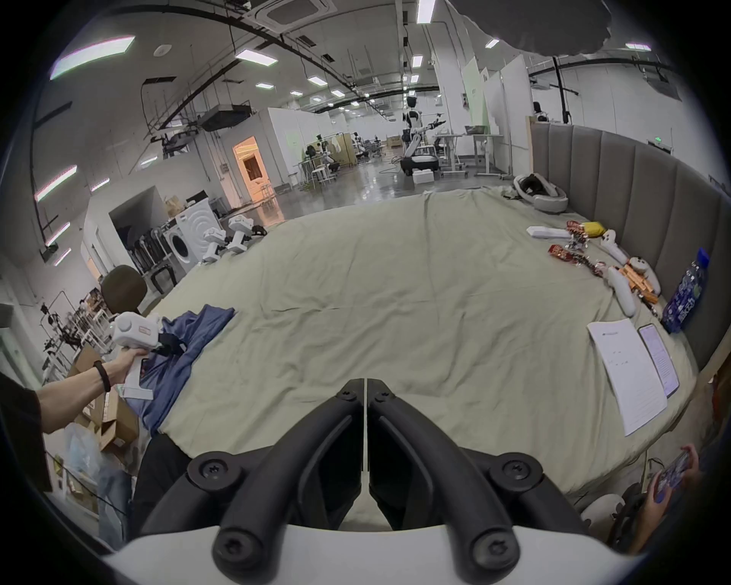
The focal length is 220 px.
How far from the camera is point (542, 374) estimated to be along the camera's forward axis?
0.23m

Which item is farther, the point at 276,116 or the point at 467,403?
the point at 276,116

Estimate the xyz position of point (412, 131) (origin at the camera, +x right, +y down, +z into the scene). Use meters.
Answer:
(0.839, -2.917, 3.156)

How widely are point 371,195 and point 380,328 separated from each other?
10.845 ft

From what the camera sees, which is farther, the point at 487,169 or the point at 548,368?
the point at 487,169

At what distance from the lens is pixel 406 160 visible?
3.54 metres

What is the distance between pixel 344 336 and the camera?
0.39 meters

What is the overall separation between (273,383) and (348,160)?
7.60 metres

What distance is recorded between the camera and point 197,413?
0.977ft

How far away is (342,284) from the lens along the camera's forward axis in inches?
20.56

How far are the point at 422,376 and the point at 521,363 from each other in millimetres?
158

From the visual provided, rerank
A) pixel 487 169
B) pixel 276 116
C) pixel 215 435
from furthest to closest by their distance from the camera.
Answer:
1. pixel 276 116
2. pixel 487 169
3. pixel 215 435

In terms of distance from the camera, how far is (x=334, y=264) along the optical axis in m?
0.61

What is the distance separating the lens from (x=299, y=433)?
0.06 meters

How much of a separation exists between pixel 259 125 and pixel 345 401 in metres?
8.13

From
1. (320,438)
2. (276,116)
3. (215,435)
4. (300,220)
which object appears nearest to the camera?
(320,438)

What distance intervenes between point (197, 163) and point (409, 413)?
8.86 meters

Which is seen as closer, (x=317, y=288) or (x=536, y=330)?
(x=536, y=330)

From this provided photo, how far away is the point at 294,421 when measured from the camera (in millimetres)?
275

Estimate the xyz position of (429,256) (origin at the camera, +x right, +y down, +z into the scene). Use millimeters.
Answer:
(162, -93, 533)

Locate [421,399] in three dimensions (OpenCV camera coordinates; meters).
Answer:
(0.077, 0.146, 0.270)

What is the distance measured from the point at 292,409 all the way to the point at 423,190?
3.19m

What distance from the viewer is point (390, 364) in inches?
12.83
